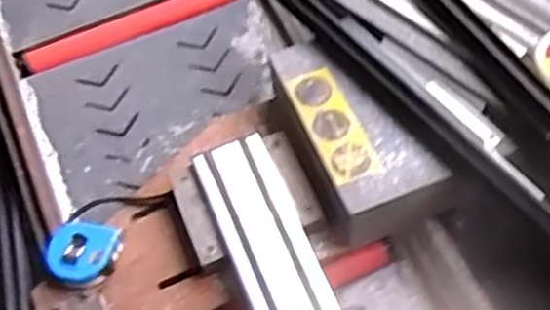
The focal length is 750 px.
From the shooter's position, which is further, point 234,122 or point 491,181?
point 234,122

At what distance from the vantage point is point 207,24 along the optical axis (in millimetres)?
1031

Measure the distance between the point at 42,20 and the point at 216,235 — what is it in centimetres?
47.2

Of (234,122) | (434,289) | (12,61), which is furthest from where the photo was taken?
(12,61)

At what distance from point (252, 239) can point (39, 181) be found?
30.3cm

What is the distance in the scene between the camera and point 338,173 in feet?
2.520

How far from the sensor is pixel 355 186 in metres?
0.751

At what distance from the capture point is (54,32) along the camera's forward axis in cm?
106.1

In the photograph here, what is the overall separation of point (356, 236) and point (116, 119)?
0.358 meters

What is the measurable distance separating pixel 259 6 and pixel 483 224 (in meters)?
0.416

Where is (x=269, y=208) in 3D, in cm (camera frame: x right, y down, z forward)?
(-0.5, 5.5, 78.0)

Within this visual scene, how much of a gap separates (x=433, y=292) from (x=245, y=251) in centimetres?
21.6

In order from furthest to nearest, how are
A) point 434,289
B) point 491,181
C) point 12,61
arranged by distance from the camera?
point 12,61
point 434,289
point 491,181

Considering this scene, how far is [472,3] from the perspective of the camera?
892 mm

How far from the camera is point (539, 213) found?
0.712 metres

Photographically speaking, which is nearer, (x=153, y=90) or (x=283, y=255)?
(x=283, y=255)

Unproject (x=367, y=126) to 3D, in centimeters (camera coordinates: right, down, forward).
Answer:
(9.7, -3.0, 79.1)

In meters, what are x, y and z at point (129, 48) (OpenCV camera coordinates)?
(-0.189, -0.138, 1.023)

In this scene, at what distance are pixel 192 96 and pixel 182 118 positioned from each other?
37mm

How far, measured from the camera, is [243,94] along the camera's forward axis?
978 millimetres

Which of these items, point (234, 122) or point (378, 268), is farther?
point (234, 122)

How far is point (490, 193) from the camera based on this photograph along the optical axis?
2.523 feet

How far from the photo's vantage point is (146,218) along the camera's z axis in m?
0.843
